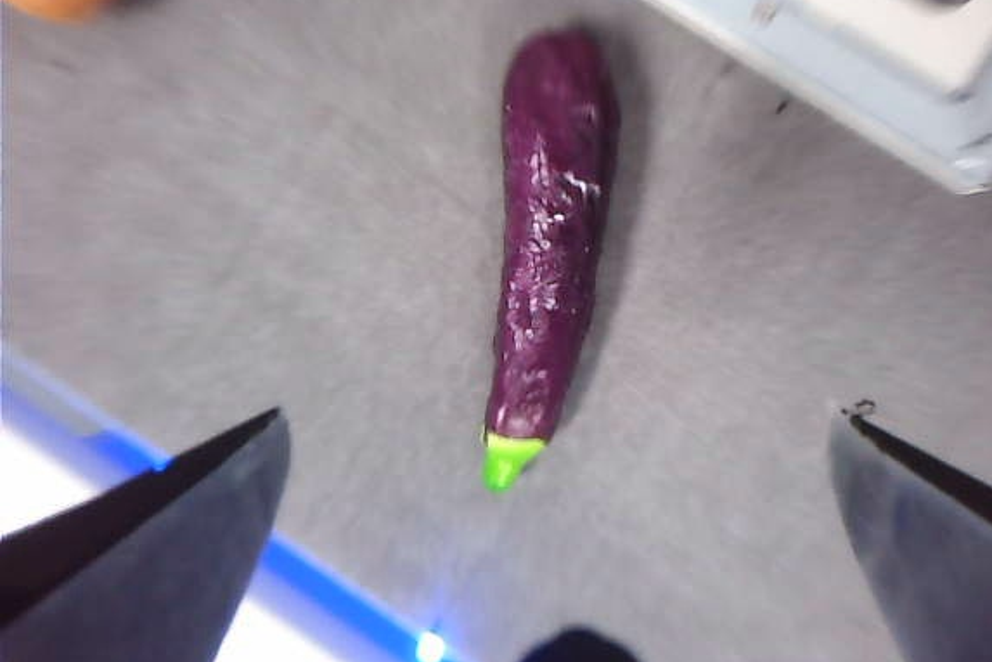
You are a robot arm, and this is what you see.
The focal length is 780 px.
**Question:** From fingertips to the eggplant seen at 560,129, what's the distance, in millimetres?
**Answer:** Something like 157 millimetres.

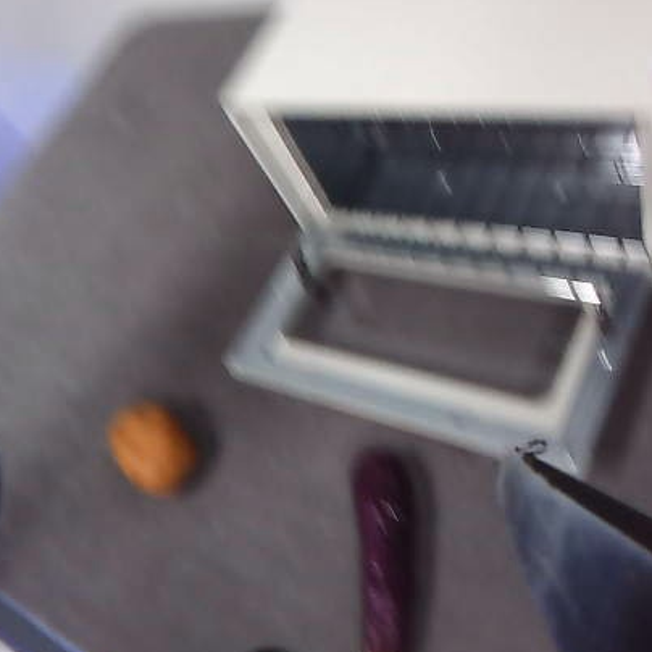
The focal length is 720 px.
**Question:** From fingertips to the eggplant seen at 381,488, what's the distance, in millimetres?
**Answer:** Something like 407 millimetres.

